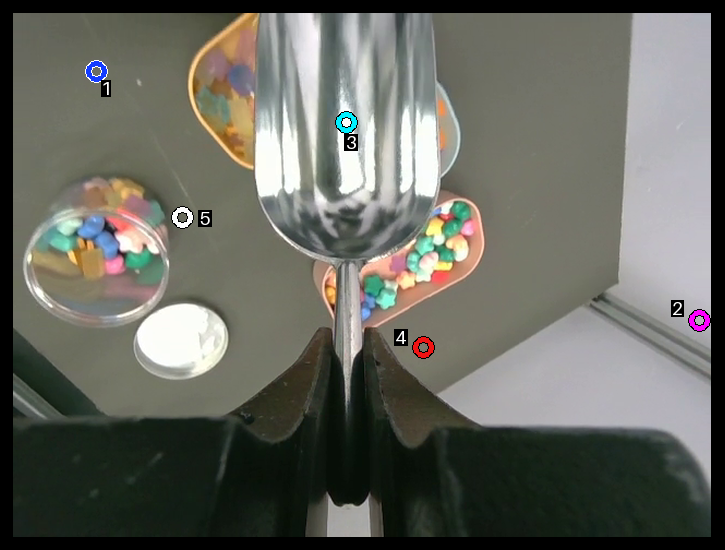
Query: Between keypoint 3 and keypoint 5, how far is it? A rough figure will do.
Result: 31 centimeters.
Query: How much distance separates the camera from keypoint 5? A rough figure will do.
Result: 38 centimeters.
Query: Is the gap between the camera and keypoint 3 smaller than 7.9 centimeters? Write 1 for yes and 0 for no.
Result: 0
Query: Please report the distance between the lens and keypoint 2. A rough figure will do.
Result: 60 centimeters.
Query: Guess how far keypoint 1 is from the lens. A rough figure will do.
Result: 31 centimeters.
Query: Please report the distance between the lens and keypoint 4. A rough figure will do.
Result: 58 centimeters.
